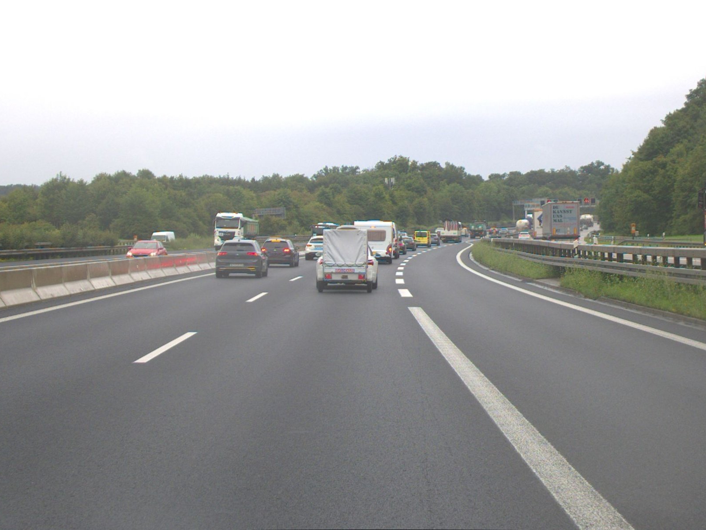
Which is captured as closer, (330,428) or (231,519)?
(231,519)

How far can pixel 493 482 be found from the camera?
9.55m

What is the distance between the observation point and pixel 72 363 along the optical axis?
18484 mm

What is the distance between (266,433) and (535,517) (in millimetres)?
3805

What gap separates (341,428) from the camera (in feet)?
40.1

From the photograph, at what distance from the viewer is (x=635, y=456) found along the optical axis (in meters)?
10.5

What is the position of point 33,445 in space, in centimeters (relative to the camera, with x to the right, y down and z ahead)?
(-235, 132, 1119)

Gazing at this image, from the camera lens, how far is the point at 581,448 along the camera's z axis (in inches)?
440

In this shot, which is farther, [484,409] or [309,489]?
[484,409]

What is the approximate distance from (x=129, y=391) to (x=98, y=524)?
7.34m

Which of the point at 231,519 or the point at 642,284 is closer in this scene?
the point at 231,519

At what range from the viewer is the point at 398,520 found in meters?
8.11

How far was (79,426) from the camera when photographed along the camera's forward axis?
12.3 metres

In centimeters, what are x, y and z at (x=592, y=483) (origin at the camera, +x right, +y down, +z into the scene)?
(151, 137, 953)

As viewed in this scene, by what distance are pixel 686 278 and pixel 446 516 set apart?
23.7 m

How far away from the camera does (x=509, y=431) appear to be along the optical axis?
11952mm

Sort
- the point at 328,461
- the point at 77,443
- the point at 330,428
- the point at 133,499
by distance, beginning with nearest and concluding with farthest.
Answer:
the point at 133,499
the point at 328,461
the point at 77,443
the point at 330,428

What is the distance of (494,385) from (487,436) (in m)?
4.34

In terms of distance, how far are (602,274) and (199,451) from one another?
111 ft

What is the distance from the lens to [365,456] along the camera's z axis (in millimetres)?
10763

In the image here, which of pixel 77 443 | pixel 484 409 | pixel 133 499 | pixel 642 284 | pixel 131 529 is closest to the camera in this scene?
pixel 131 529

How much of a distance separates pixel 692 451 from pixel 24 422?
17.9 feet

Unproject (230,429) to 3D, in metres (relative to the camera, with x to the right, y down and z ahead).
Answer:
(-0.99, 1.31, 12.18)
